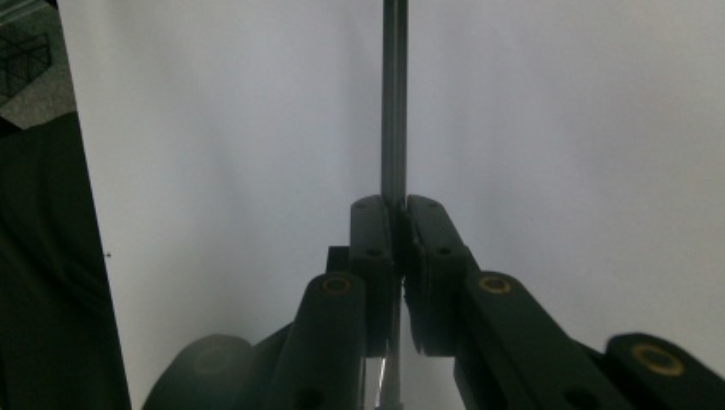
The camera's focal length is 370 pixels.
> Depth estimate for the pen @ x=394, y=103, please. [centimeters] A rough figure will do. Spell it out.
nine centimetres
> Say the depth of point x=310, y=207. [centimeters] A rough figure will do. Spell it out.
sixteen centimetres
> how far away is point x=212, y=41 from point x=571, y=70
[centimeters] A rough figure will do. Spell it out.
seventeen centimetres
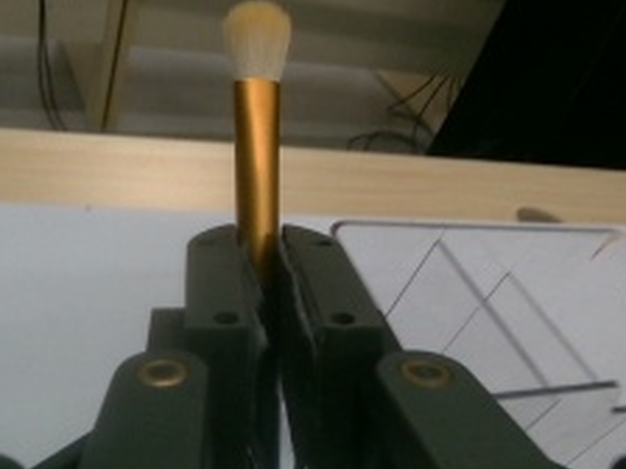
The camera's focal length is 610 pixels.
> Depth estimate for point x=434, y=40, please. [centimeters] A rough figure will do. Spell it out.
one hundred eighty-four centimetres
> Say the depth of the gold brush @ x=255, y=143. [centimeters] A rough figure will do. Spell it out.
nine centimetres
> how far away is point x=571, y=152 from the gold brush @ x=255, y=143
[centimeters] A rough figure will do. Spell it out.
one hundred sixty centimetres
